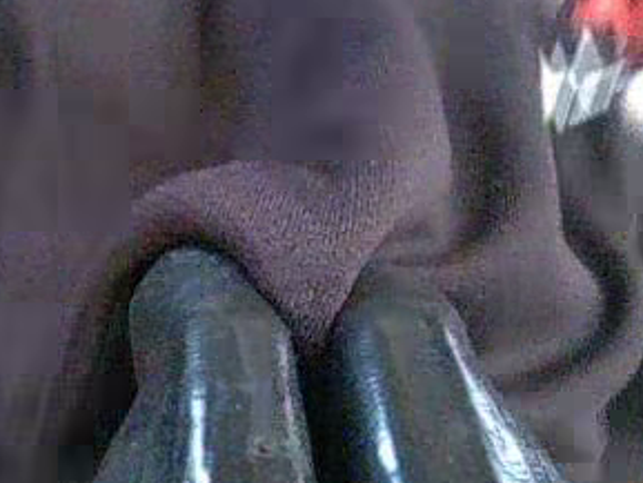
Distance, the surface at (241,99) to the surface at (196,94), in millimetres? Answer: Approx. 13 millimetres
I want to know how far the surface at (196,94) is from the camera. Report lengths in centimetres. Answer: Approx. 13.8 centimetres
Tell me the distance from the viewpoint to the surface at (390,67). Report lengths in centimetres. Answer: Approx. 11.1 centimetres
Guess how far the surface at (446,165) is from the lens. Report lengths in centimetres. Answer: Approx. 10.7 centimetres
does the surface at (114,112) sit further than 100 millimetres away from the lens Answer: Yep
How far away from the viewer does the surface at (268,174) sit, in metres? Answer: Approx. 0.090 metres
